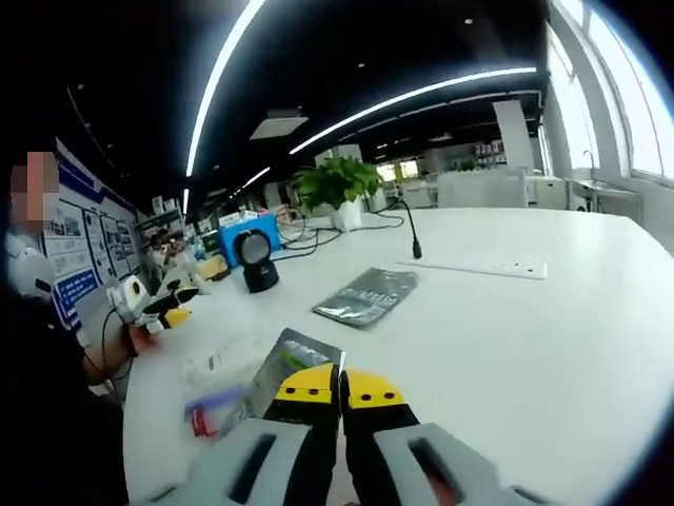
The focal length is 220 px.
[INFO] point-to-point distance the blue box at pixel <265, 224>–the power strip at pixel <532, 269> (centimeters): 83
[INFO] foreground pick, the plant at pixel <340, 178> vs the power strip at pixel <532, 269>: power strip
[INFO] the plant at pixel <340, 178> measured length (centimeters): 32
